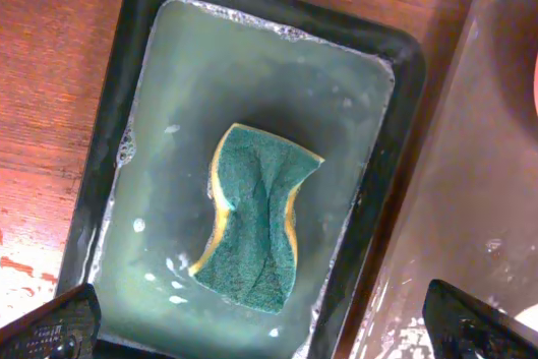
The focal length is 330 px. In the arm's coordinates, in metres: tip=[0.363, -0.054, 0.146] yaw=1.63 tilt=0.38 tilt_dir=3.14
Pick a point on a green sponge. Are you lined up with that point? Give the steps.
Green sponge: pixel (254, 220)
Spot straight below the gripper: (257, 219)
Gap right in the image ~ -0.001 m
Gap up in the image ~ 0.000 m
Image right, in the arm's axes = (cos(yaw), sin(yaw)) = (cos(1.63), sin(1.63)) = (-0.059, 0.998)
Image up, in the arm's axes = (-sin(yaw), cos(yaw)) = (-0.998, -0.059)
Move = gap right * image right + gap up * image up = -0.001 * (-0.059, 0.998) + 0.000 * (-0.998, -0.059) = (0.000, -0.001) m
Target = tip + move = (0.363, -0.054) + (0.000, -0.001) = (0.363, -0.055) m
Length of the move = sqrt(0.000**2 + (-0.001)**2) = 0.001 m
Lined up (within 0.02 m)? 0.001 < 0.02, so yes
